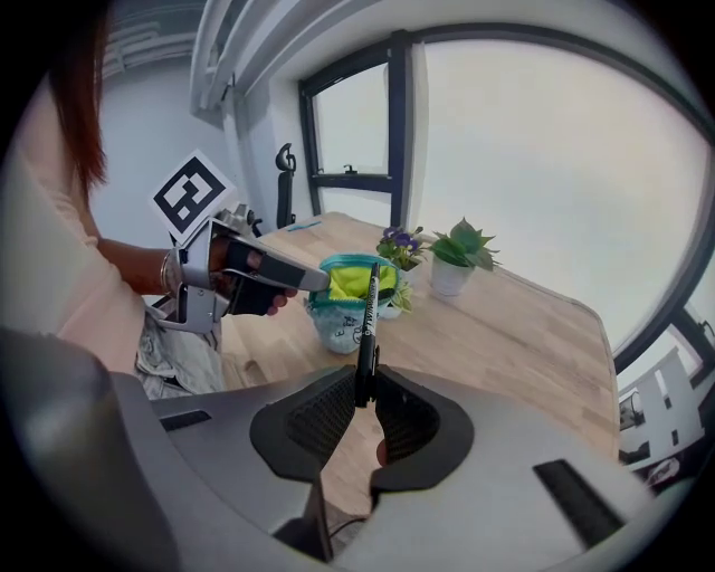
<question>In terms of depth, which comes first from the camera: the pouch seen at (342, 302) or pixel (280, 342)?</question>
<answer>the pouch seen at (342, 302)</answer>
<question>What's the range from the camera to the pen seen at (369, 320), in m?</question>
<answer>0.131 metres</answer>
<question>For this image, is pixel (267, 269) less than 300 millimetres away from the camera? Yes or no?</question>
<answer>yes</answer>
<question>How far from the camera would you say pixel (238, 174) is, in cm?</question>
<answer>137.6 centimetres</answer>
